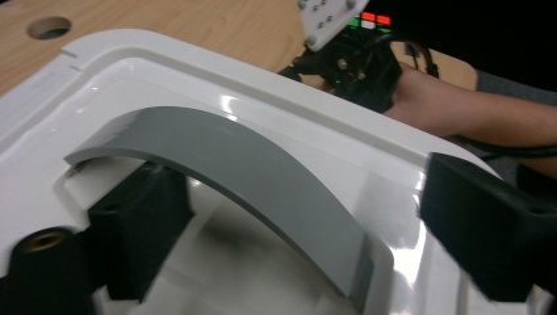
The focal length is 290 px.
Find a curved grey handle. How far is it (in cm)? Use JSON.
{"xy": [183, 138], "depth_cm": 8.3}
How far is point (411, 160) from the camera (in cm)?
14.3
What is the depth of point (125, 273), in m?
0.061
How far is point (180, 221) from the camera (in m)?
0.082
